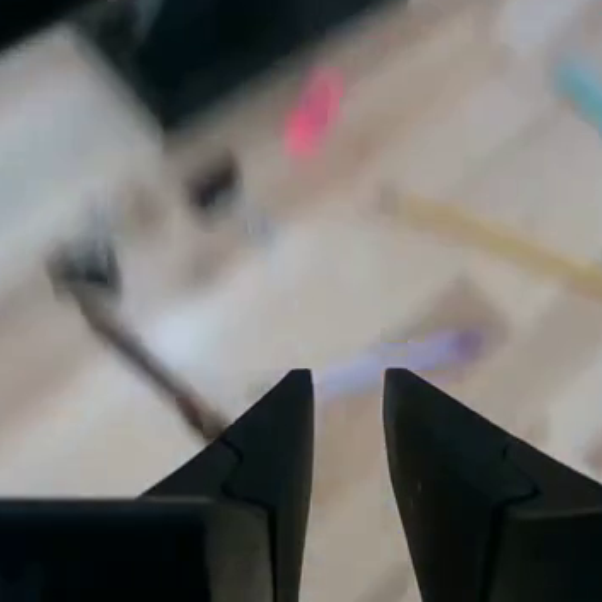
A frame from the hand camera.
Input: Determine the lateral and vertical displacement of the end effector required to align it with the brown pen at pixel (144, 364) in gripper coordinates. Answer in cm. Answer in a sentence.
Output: The in-plane displacement from the gripper axis to the brown pen at pixel (144, 364) amounts to 9.4cm left and 7.5cm down.
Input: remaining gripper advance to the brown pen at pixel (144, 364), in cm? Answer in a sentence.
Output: Along the tool axis, the brown pen at pixel (144, 364) sits beyond the tool tip by 16.4cm.
